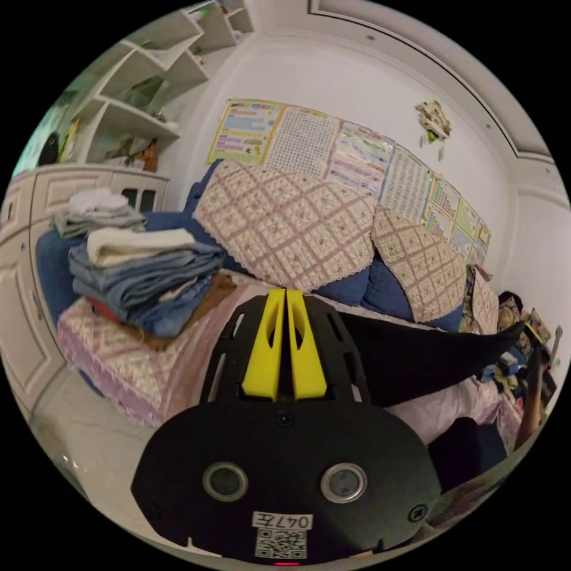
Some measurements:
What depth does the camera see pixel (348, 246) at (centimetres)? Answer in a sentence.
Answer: By my estimate, pixel (348, 246) is 85.8 cm from the camera.
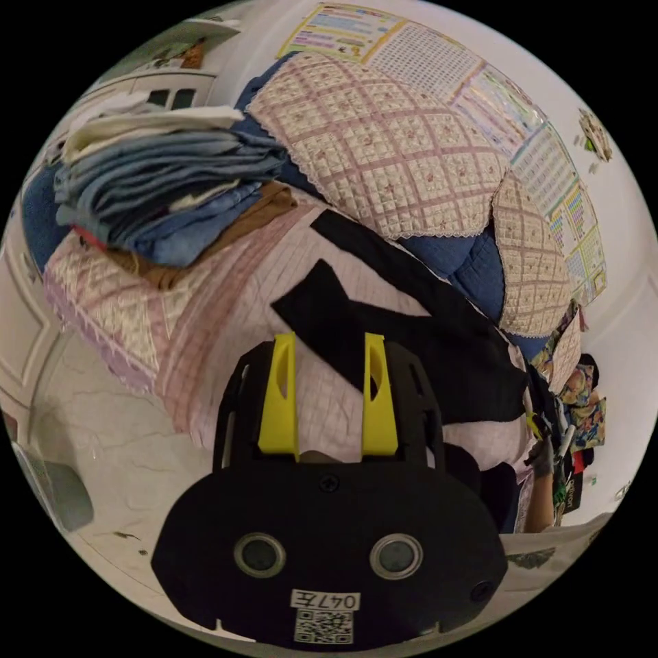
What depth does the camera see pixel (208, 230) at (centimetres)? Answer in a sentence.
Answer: By my estimate, pixel (208, 230) is 25.8 cm from the camera.
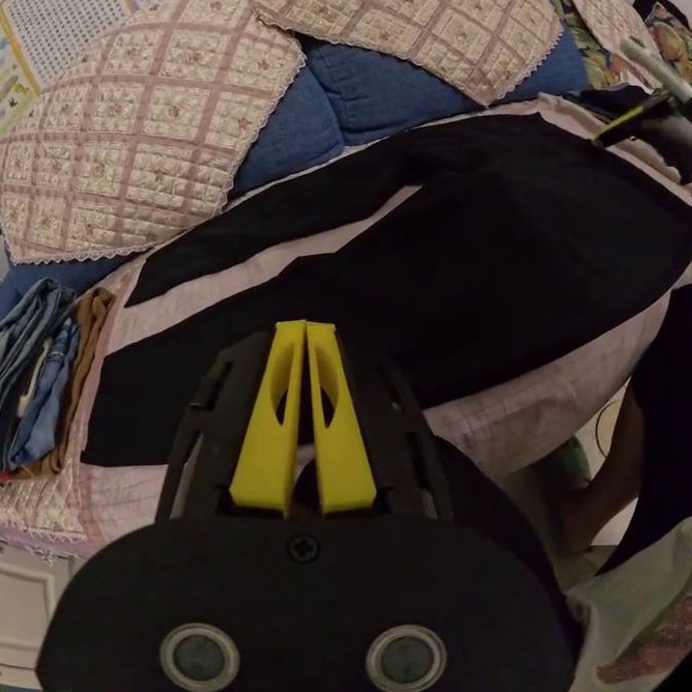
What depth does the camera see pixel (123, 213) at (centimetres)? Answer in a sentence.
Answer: By my estimate, pixel (123, 213) is 54.3 cm from the camera.
